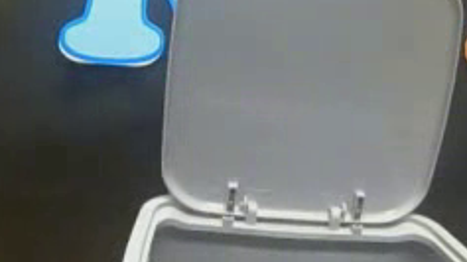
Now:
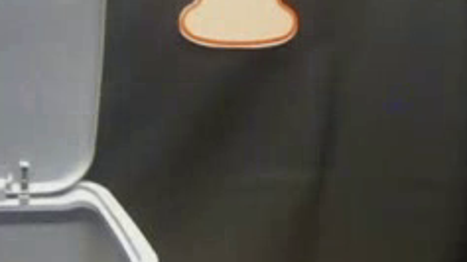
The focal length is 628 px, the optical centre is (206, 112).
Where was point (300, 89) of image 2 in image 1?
out of view
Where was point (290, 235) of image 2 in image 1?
out of view
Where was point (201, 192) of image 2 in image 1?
out of view
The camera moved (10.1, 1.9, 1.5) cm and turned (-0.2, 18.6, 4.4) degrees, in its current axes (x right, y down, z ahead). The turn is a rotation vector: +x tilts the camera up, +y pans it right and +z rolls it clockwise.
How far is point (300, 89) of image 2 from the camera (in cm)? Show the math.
Same point in image 1: out of view, so can't triangulate
Depth by eye ~ 81.6 cm
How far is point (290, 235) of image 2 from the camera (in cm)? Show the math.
Same point in image 1: out of view, so can't triangulate
Depth by eye ~ 83.0 cm
